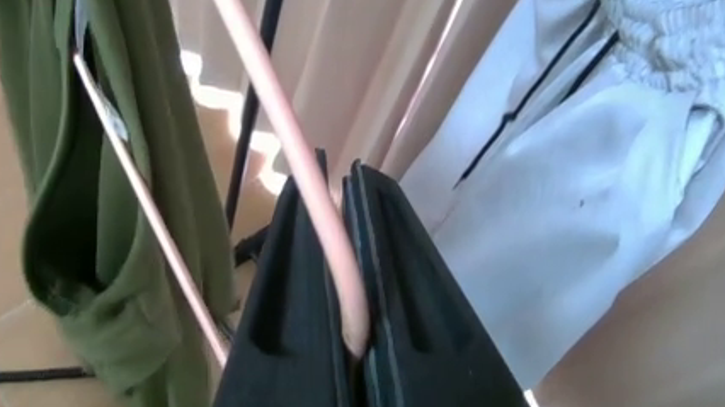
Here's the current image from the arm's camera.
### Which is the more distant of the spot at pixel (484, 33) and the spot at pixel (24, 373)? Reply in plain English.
Between the spot at pixel (24, 373) and the spot at pixel (484, 33), the one that lies farther from the camera is the spot at pixel (24, 373).

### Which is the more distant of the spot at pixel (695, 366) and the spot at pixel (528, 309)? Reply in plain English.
Between the spot at pixel (528, 309) and the spot at pixel (695, 366), the one that lies farther from the camera is the spot at pixel (695, 366).

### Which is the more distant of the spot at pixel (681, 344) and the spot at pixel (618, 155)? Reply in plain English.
Between the spot at pixel (618, 155) and the spot at pixel (681, 344), the one that lies farther from the camera is the spot at pixel (681, 344).

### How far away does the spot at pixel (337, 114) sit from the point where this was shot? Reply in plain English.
The distance from the camera to the spot at pixel (337, 114) is 1187 mm.

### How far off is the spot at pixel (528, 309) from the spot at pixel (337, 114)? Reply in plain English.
The Euclidean distance from the spot at pixel (337, 114) to the spot at pixel (528, 309) measures 869 mm.

